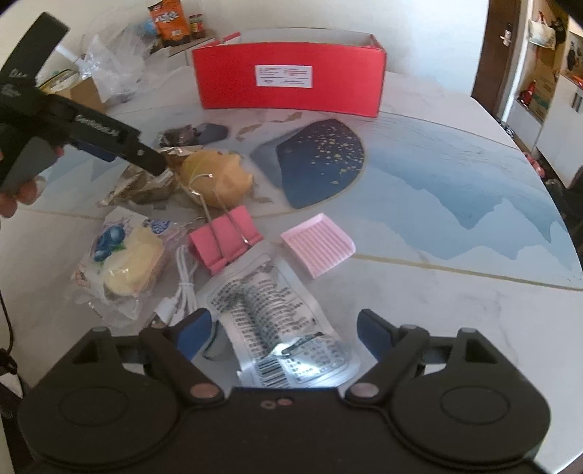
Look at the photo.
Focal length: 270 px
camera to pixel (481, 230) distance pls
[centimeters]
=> 21.3 centimeters
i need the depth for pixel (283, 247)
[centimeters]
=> 21.0 centimeters
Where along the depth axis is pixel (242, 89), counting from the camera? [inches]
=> 13.8 inches
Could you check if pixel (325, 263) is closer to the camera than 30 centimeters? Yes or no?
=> yes
